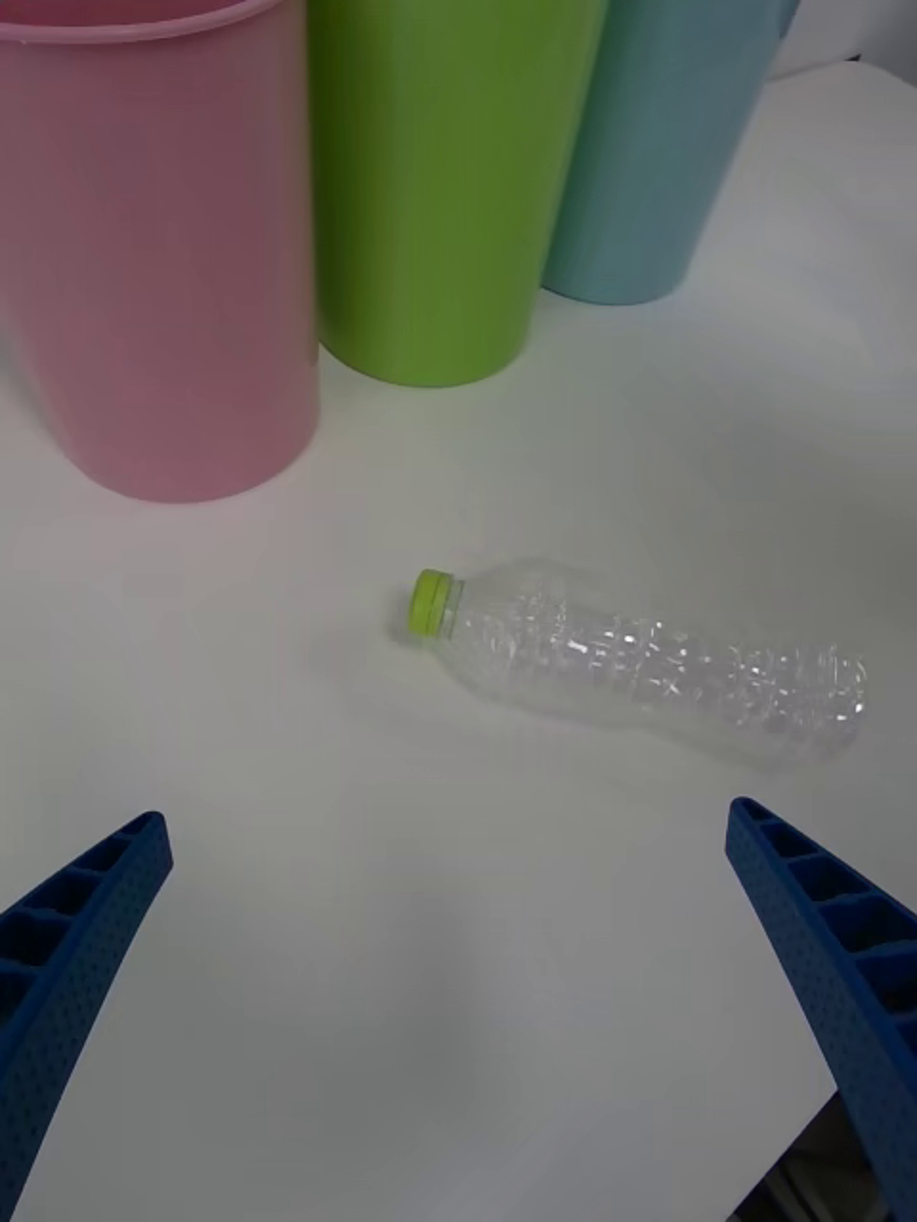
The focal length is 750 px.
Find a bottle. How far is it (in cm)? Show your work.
Position in the image: (533, 634)
Edges: (413, 599), (857, 728)
Size in the image = √((857 − 413)² + (728 − 599)²) = 462 px
True size ≈ 22.7 cm
Distance = focal length × true size / size in the image = 750 × 22.7 / 462 = 36.9 cm
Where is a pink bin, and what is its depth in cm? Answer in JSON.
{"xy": [157, 231], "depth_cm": 27.8}
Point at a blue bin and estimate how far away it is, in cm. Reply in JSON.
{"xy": [667, 107], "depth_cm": 42.4}
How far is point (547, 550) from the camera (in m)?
0.414
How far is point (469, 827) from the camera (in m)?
0.326
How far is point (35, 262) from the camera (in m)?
0.283
